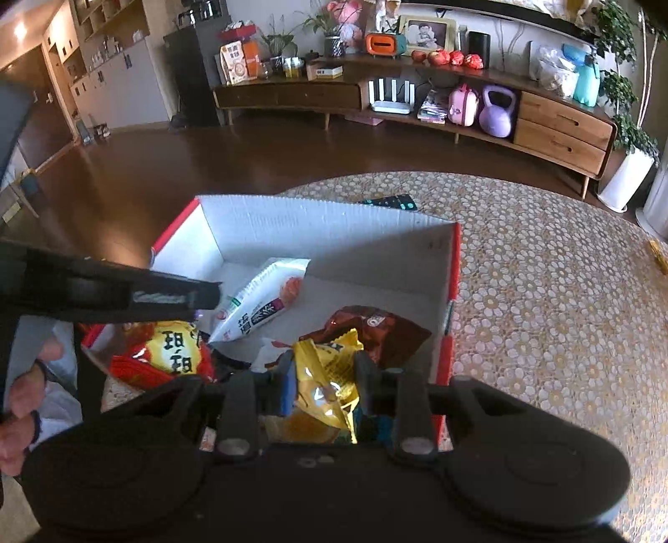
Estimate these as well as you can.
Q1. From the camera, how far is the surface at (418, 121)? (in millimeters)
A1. That's 1447 mm.

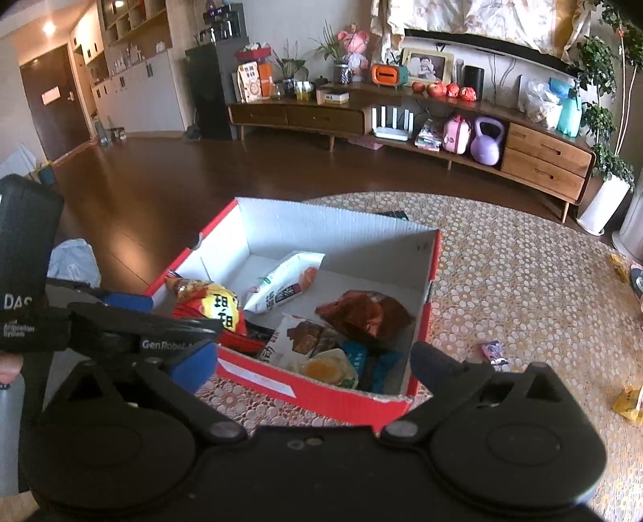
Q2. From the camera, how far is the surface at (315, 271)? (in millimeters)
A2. That's 396 mm.

